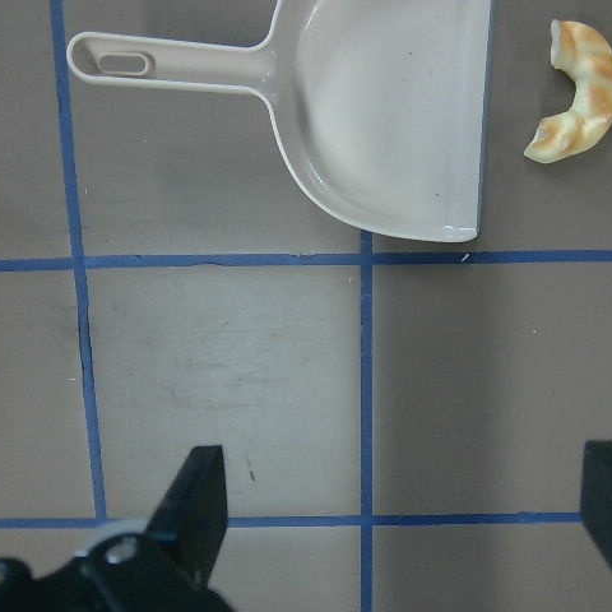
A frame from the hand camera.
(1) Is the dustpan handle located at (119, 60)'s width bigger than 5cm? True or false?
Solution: False.
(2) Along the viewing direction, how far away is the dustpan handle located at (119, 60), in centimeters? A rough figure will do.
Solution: About 41cm.
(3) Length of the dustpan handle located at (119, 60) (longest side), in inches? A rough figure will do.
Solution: About 6in.
